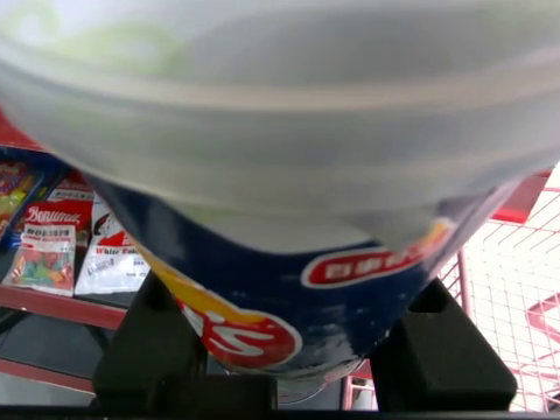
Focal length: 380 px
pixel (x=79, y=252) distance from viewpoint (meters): 0.658
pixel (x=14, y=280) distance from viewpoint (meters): 0.635
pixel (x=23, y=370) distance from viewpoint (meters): 0.962
